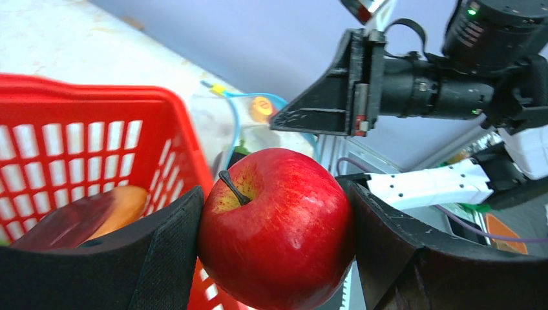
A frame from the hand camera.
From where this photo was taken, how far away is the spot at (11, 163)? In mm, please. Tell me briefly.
Somewhere near 237 millimeters.

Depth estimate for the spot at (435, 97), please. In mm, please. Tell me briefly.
It's 262 millimeters away.

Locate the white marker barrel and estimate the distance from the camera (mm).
I don't see any white marker barrel in this image.

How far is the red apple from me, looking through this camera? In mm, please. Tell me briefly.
I'd say 105 millimeters.

